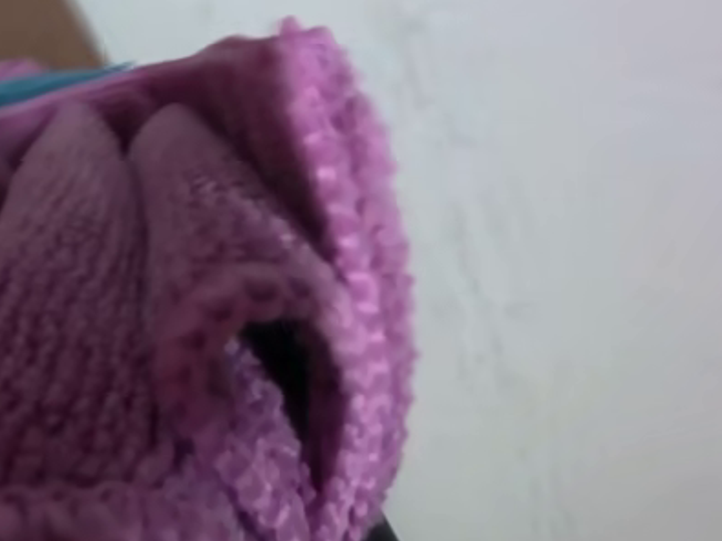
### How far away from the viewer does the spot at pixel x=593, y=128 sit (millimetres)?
The camera is 342 mm from the spot at pixel x=593, y=128.

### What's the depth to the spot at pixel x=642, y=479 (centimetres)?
50.9 cm from the camera.

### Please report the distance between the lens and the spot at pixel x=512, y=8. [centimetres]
Its depth is about 30.8 cm.

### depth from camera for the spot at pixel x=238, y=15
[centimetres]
Its depth is about 31.3 cm.

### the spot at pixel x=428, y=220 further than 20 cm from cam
yes

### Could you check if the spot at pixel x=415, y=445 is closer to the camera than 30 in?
yes

